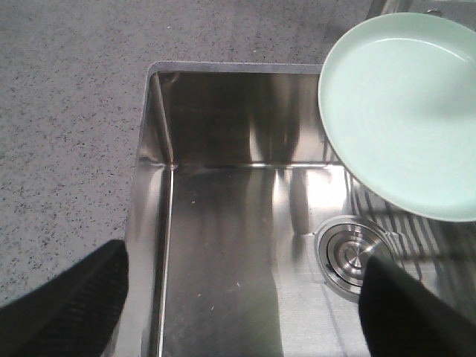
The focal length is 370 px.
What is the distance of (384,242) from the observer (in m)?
0.469

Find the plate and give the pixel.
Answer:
(409,111)

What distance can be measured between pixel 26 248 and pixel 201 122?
0.890 ft

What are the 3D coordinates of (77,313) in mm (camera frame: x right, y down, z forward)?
(-32, 33, 79)

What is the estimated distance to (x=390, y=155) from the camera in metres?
0.304

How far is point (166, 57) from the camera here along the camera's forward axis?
1.479 ft

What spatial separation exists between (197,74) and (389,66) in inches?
7.94

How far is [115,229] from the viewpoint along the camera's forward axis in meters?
0.312

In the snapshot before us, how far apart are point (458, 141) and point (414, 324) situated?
0.283m

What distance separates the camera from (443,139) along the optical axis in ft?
1.027

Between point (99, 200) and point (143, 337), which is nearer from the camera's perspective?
point (99, 200)

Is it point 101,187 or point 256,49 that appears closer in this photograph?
point 101,187

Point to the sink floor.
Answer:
(222, 245)

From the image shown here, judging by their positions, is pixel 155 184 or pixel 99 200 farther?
pixel 155 184

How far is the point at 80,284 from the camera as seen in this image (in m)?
0.082

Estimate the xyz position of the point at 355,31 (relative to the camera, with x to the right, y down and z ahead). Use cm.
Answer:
(10.8, -11.0, 31.2)

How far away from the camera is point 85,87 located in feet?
1.342

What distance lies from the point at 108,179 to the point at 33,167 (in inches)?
2.74

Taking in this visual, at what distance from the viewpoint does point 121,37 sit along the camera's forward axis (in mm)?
466
